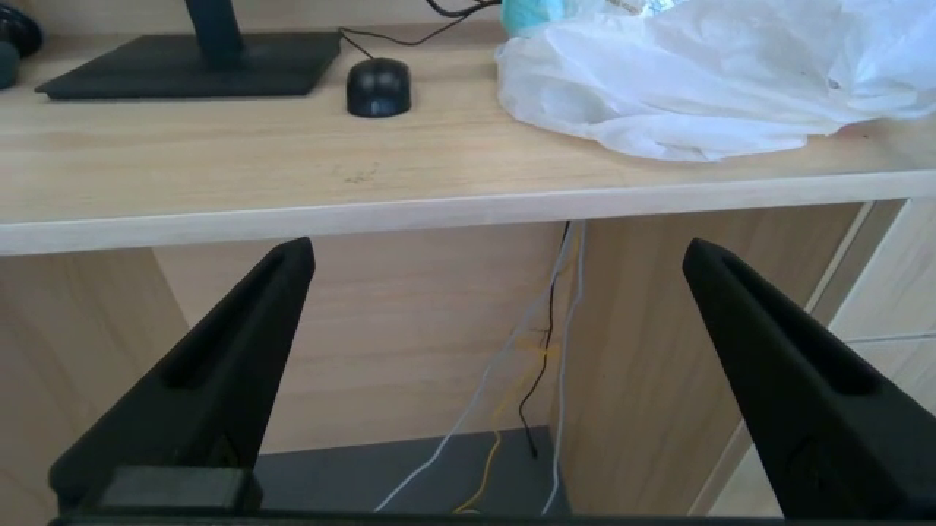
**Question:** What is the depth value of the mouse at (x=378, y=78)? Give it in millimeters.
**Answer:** 363 mm

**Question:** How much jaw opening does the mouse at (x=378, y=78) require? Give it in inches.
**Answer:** 1.9 in

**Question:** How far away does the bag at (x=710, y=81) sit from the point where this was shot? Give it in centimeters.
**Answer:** 28.2 cm

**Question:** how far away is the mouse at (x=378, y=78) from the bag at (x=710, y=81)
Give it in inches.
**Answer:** 9.2 in

